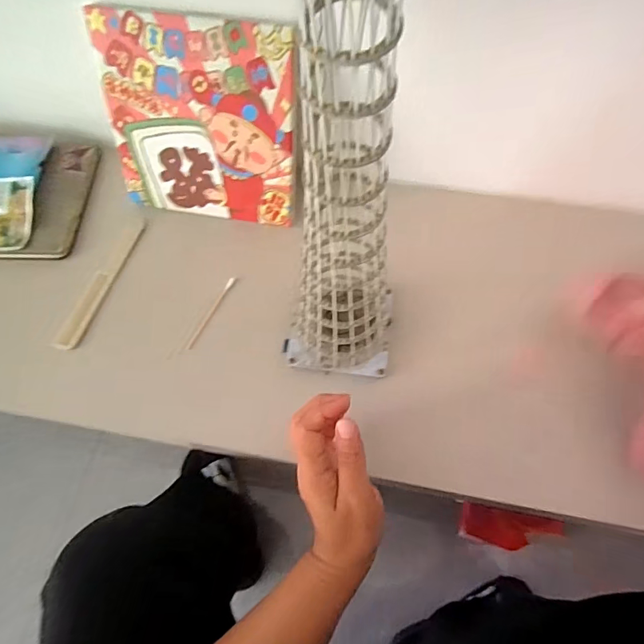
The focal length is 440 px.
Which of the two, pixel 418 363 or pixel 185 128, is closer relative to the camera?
pixel 185 128

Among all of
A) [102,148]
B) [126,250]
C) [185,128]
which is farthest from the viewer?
[102,148]

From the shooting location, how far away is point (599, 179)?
19.38 inches

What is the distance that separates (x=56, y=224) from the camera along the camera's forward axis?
503 millimetres

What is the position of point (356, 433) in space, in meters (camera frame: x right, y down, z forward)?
(0.025, 0.083, 0.328)

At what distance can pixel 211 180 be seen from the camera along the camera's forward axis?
1.584 ft

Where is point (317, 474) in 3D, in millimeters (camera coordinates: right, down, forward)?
(-4, 111, 322)

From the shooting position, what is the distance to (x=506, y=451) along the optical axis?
1.690ft

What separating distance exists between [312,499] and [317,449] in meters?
0.035

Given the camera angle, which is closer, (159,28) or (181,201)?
(159,28)

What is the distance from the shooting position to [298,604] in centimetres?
31.5

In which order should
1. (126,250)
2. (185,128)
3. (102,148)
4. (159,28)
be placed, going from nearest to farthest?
(159,28) → (185,128) → (126,250) → (102,148)

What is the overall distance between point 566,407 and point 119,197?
56.8 cm

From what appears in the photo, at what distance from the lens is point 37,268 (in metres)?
0.487

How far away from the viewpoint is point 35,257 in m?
0.492

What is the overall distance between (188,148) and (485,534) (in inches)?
25.78

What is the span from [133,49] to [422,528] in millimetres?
787

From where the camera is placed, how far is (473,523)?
0.649 metres

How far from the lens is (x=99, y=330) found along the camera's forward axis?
47.0cm

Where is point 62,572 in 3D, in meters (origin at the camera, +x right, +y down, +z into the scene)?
(-0.210, 0.202, 0.357)

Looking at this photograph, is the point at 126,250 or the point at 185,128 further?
the point at 126,250

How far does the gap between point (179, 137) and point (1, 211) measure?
8.94 inches

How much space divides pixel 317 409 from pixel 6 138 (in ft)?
1.605
